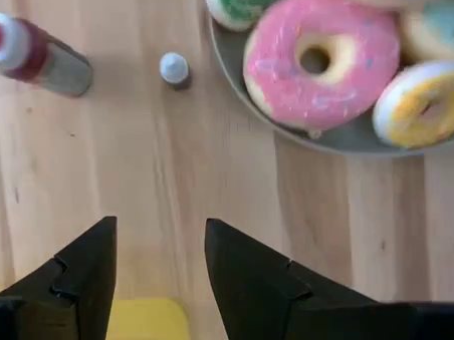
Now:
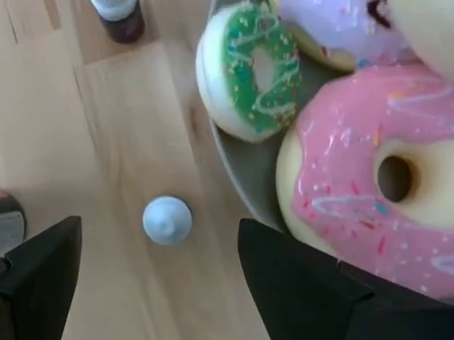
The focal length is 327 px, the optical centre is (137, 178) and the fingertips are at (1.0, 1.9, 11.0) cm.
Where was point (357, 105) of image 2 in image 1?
[290, 12]
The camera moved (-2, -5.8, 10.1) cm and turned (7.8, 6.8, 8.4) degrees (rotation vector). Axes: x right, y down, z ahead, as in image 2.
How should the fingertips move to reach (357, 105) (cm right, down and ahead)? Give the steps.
In image 1: (290, 12)
Lens distortion: small
With the camera's turn undone = (290, 12) rotated by (-7.8, -6.8, -8.4) degrees = (218, 55)
Disparity in x = 218 − 357 = -139 px
Pixels from centre = 218 − 137 = 81 px
Depth = (focal length × move right − pixels from centre × move ahead) / disparity = (327 × (-2) − 81 × 10.1) / (-139) = (-654 − 818.1) / (-139) = -1472.1 / (-139) = 10.6 cm
Right of the camera = (x − centre x) × depth / focal length = (357 − 137) × 10.6 / 327 = 7.1 cm
Down from the camera = (y − centre y) × depth / focal length = (105 − 178) × 10.6 / 327 = -2.4 cm
From the fingertips = (right, down, depth) − fingertips = (7.1, -2.4, 10.6) − (1.0, 1.9, 11.0) = (6.1, -4.3, -0.4) cm
If I closed now, would that point be between the fingertips? no
